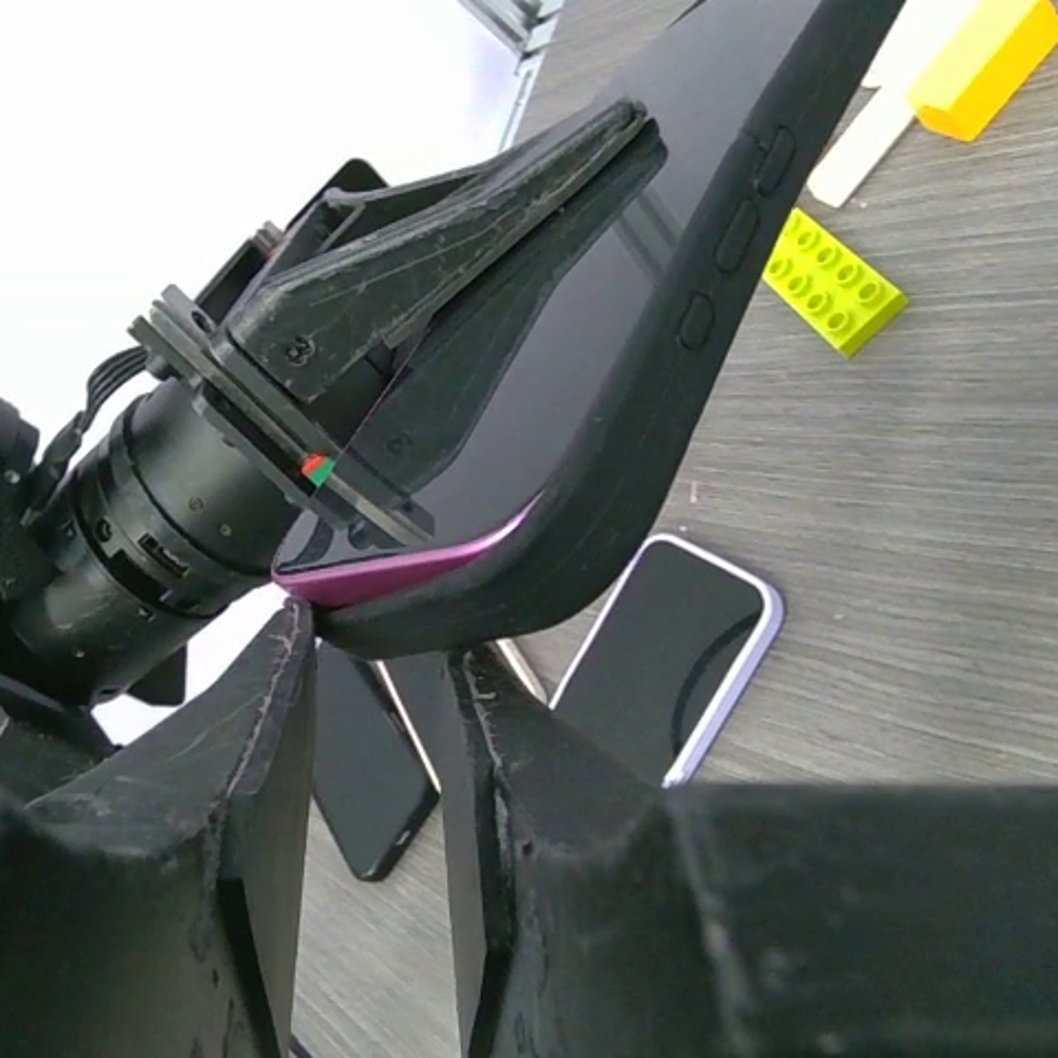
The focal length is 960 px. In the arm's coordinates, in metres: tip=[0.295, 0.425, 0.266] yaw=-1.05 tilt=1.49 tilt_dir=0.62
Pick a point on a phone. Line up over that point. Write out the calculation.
Phone: pixel (686, 627)
Going straight down, the gripper lands at: (1008, 877)
Gap right in the image ≈ -0.086 m
Gap up in the image ≈ 0.114 m
Image right, in the arm's axes = (cos(yaw), sin(yaw)) = (cos(-1.05), sin(-1.05)) = (0.498, -0.867)
Image up, in the arm's axes = (-sin(yaw), cos(yaw)) = (0.867, 0.498)
Move = gap right × image right + gap up × image up = -0.086 × (0.498, -0.867) + 0.114 × (0.867, 0.498) = (0.056, 0.131) m
Goal = tip + move = (0.295, 0.425) + (0.056, 0.131) = (0.351, 0.556) m
Length of the move = √(0.056² + 0.131²) = 0.142 m
Lined up to begin with (within 0.02 m)? 0.142 ≥ 0.02, so no
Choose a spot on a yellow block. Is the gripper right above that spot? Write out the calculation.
Yellow block: pixel (973, 100)
Going straight down, the gripper lands at: (1008, 877)
Gap right in the image ≈ 0.084 m (measured parallel to the ground, though from here the point appears left of the landing spot)
Gap up in the image ≈ 0.278 m
Image right, in the arm's axes = (cos(yaw), sin(yaw)) = (cos(-1.05), sin(-1.05)) = (0.498, -0.867)
Image up, in the arm's axes = (-sin(yaw), cos(yaw)) = (0.867, 0.498)
Move = gap right × image right + gap up × image up = 0.084 × (0.498, -0.867) + 0.278 × (0.867, 0.498) = (0.283, 0.066) m
Goal = tip + move = (0.295, 0.425) + (0.283, 0.066) = (0.578, 0.491) m
Length of the move = √(0.283² + 0.066²) = 0.291 m
Lined up (within 0.02 m)? 0.291 ≥ 0.02, so no
